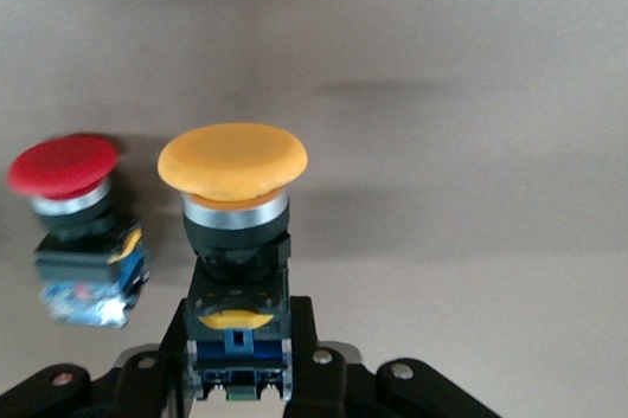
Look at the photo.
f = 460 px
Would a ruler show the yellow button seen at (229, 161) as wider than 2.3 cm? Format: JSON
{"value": true}
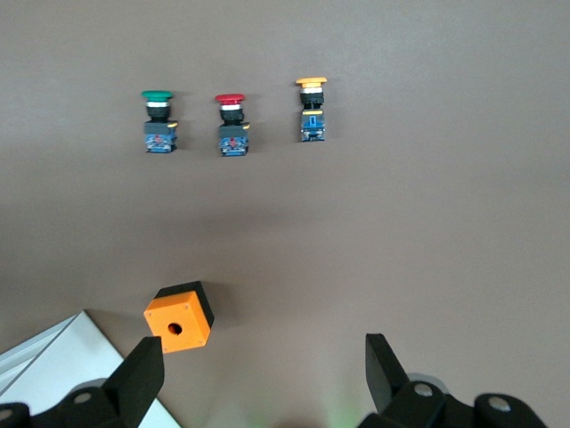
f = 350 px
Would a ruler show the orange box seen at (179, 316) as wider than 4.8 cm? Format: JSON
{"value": true}
